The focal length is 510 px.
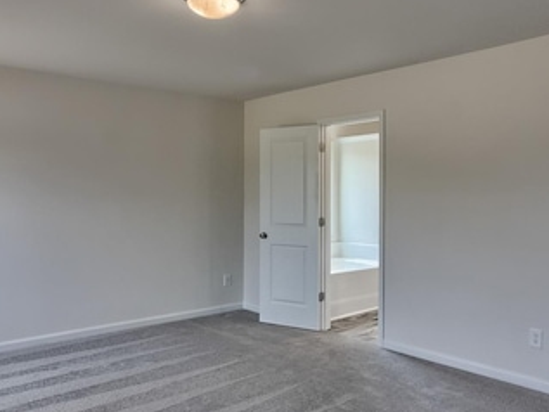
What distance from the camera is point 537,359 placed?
3.34 m

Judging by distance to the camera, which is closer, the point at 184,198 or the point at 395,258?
the point at 395,258

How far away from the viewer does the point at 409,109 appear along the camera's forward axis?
13.6 ft

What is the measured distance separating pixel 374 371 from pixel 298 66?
2510mm

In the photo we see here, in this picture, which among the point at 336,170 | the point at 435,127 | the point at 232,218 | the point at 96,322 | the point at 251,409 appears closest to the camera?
the point at 251,409

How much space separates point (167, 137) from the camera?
17.4 feet

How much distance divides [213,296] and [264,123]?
1993 millimetres

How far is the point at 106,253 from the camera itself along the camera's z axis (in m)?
4.92

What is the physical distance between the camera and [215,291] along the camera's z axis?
568cm

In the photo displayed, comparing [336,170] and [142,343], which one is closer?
[142,343]

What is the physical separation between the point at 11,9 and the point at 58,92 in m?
1.67

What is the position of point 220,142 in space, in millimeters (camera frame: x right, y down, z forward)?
(-580, -698, 5694)

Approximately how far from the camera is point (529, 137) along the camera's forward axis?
3.39 metres

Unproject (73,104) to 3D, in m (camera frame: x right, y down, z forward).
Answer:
(-1.80, -0.91, 4.72)

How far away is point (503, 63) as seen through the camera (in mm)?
3525

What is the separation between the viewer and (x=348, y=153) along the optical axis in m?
7.54

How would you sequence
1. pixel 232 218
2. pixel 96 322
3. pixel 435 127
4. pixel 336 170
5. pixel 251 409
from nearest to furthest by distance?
pixel 251 409 < pixel 435 127 < pixel 96 322 < pixel 232 218 < pixel 336 170

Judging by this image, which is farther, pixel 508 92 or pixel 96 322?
pixel 96 322

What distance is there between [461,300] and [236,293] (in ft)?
9.19

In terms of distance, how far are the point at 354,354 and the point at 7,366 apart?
2.73 metres

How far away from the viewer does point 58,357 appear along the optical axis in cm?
424

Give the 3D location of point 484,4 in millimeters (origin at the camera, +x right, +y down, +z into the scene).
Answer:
(1174, -1124, 2784)

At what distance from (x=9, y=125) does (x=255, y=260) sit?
2739 mm
